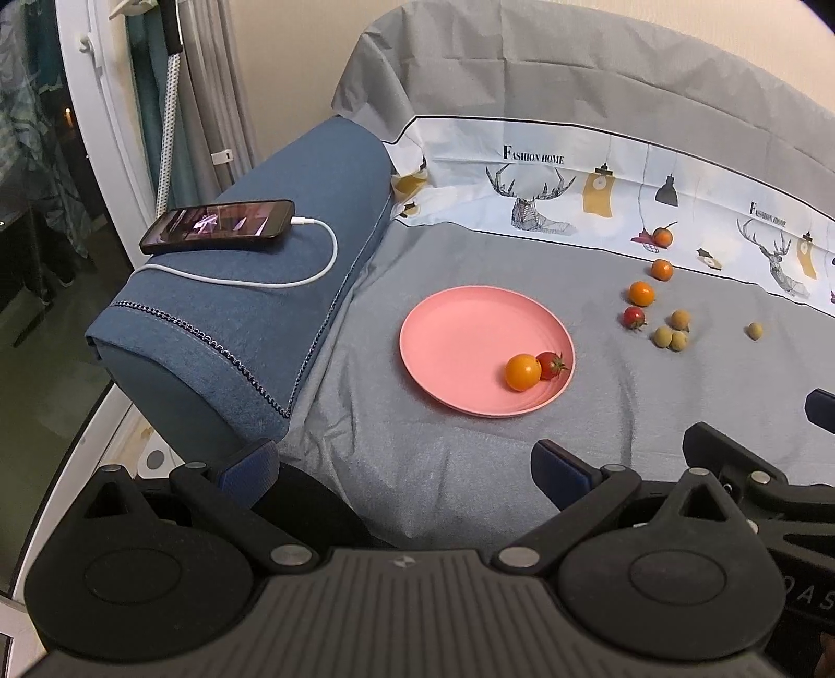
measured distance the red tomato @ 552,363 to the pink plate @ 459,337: 11.4 cm
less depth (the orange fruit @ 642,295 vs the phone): the phone
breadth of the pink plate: 19.8 cm
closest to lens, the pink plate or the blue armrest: the blue armrest
